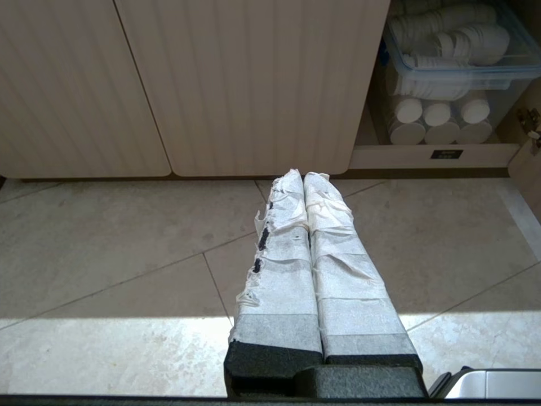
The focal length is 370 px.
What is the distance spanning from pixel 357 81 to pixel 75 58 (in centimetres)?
48.4

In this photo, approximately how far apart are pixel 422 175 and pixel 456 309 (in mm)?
347

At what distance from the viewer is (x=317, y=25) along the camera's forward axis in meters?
0.576

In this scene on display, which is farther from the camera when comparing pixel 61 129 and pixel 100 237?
pixel 100 237

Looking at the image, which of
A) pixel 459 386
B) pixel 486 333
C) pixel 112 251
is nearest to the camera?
pixel 459 386

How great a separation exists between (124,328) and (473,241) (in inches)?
30.29

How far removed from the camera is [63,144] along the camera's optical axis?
786 millimetres

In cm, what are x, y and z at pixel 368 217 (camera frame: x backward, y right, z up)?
(-86.9, 23.2, -3.4)

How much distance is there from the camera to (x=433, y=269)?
788 millimetres

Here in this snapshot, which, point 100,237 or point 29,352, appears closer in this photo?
point 29,352

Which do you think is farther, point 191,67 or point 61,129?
point 61,129

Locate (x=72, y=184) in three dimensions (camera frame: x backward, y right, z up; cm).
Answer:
(-93.2, -50.0, 4.8)

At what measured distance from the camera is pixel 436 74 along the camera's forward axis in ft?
2.322

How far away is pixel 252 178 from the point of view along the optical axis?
0.934 metres

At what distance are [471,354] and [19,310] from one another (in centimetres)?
89.2

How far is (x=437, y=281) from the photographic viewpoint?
772mm

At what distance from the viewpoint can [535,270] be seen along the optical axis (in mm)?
783

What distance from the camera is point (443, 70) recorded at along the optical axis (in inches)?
27.78

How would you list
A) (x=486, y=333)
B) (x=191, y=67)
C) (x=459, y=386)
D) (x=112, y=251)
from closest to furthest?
1. (x=459, y=386)
2. (x=191, y=67)
3. (x=486, y=333)
4. (x=112, y=251)

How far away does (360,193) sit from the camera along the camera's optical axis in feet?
2.985

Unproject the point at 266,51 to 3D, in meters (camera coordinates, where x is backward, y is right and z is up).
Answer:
(-0.612, -0.005, 0.251)

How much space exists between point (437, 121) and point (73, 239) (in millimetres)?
865

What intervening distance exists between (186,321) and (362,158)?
1.746ft
